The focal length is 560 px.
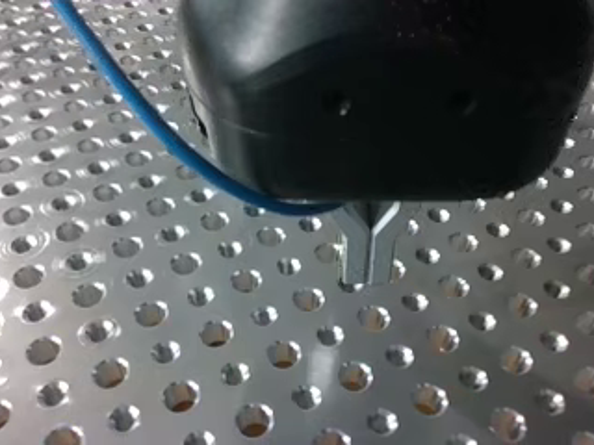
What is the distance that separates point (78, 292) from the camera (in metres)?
0.17

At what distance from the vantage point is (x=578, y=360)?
0.15 meters

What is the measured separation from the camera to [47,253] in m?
0.18

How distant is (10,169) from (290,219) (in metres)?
0.10

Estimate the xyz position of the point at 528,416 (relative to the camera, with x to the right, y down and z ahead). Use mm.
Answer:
(58, 49, 138)

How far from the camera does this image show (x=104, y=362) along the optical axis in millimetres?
150

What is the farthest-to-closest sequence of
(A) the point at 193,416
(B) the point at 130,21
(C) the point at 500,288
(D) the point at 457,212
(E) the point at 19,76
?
1. (B) the point at 130,21
2. (E) the point at 19,76
3. (D) the point at 457,212
4. (C) the point at 500,288
5. (A) the point at 193,416

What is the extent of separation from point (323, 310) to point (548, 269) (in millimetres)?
72

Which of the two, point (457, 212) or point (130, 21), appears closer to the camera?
point (457, 212)

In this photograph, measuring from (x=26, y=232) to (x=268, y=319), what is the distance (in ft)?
0.28

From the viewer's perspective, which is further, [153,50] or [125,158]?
[153,50]

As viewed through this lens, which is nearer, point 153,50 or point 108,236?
point 108,236

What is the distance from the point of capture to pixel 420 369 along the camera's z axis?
0.482 ft

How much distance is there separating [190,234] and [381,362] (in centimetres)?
7.3

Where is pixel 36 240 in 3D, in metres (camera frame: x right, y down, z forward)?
(-0.081, 0.006, 0.181)

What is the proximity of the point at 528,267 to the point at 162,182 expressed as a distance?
125 mm

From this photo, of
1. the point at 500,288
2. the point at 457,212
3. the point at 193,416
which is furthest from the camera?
the point at 457,212

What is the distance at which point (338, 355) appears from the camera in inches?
5.90

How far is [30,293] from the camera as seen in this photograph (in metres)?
0.17

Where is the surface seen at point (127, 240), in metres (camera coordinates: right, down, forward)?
(-0.053, 0.006, 0.180)

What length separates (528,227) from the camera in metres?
0.18

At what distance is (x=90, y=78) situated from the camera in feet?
0.81

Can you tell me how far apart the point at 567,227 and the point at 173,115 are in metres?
0.15
